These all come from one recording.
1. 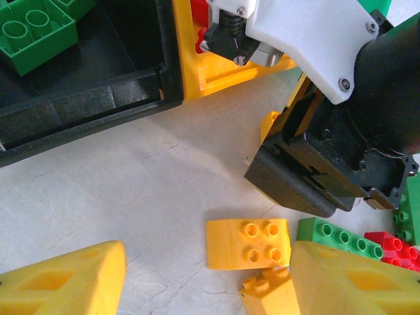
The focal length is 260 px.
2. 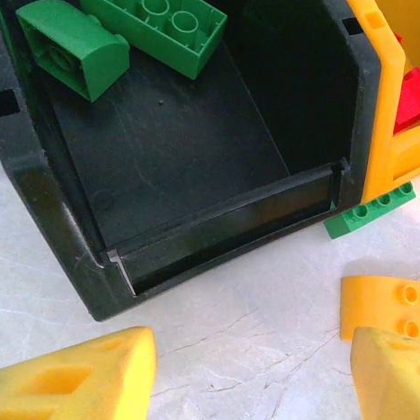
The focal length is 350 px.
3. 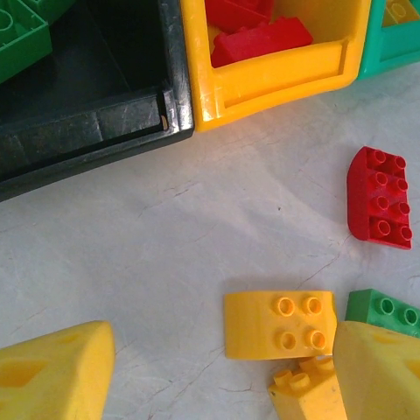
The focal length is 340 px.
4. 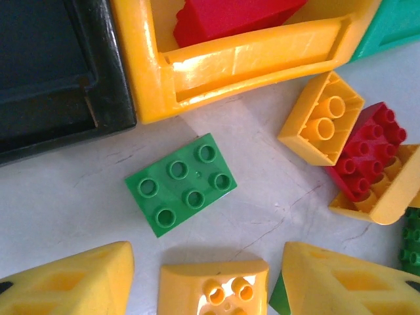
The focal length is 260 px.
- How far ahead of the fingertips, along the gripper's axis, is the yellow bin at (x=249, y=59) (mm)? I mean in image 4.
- 52 mm
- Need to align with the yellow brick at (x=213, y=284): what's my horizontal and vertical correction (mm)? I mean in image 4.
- 3 mm to the right / 38 mm down
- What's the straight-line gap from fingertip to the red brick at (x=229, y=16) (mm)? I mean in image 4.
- 103 mm
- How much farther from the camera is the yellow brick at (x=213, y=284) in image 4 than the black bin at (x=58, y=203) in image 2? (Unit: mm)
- 35 mm
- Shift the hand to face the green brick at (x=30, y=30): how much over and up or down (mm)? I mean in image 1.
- 112 mm to the left / 75 mm up
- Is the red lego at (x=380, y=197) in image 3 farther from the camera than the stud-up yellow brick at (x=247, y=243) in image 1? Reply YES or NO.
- YES
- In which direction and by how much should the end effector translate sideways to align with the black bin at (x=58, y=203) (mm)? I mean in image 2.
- 50 mm to the left
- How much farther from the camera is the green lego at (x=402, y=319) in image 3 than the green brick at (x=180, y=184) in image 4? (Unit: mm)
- 60 mm
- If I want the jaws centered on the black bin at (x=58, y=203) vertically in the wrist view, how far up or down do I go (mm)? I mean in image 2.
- 35 mm up
